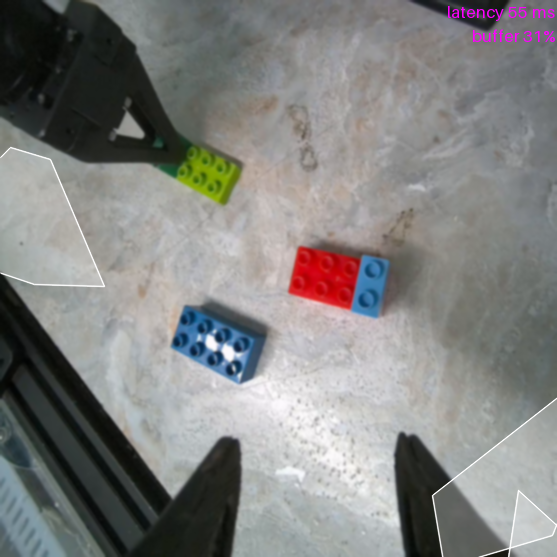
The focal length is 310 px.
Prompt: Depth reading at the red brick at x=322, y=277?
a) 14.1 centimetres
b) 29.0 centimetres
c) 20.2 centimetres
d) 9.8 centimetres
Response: c) 20.2 centimetres

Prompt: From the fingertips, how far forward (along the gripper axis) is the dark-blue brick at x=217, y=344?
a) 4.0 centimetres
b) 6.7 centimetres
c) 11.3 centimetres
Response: c) 11.3 centimetres

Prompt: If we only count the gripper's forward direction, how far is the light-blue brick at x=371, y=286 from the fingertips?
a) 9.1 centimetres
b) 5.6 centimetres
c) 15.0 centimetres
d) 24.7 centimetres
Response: a) 9.1 centimetres

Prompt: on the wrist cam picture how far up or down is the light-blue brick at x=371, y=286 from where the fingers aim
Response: up by 0.5 centimetres

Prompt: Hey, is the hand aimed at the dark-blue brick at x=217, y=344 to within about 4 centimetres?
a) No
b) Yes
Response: a) No

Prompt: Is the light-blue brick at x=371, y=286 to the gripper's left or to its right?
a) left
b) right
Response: b) right

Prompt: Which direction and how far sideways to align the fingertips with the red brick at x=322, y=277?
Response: right by 0.6 centimetres

